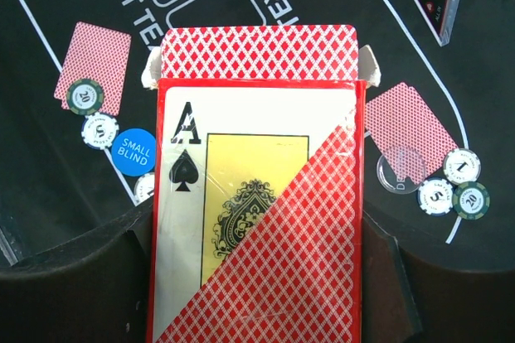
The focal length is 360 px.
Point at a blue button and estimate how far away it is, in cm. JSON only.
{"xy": [135, 142], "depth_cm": 37.7}
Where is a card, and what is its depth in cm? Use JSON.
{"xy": [99, 48], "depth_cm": 38.9}
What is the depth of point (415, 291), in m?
0.071
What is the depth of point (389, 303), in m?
0.086
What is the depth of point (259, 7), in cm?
39.3
